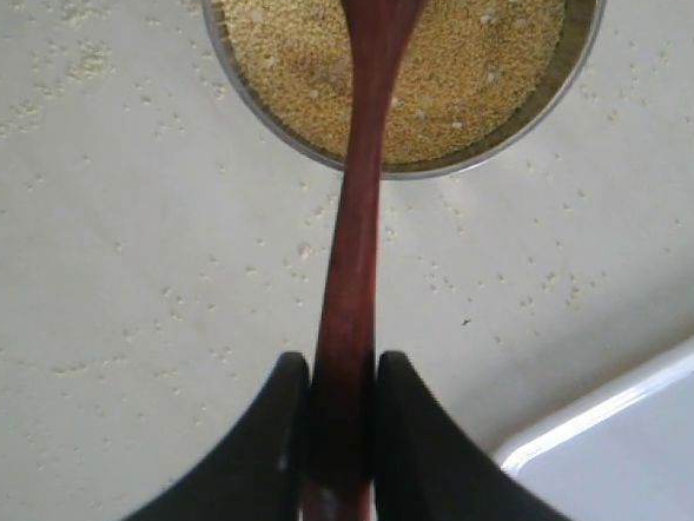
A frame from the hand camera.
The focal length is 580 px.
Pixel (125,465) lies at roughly 29.2 centimeters from the camera.
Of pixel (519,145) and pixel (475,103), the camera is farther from pixel (519,145).
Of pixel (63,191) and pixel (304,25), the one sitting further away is pixel (63,191).
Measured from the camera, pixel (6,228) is 27.5 centimeters away.
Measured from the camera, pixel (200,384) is 28.5 centimeters away.
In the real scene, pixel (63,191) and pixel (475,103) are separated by 19.1 centimeters, point to point.
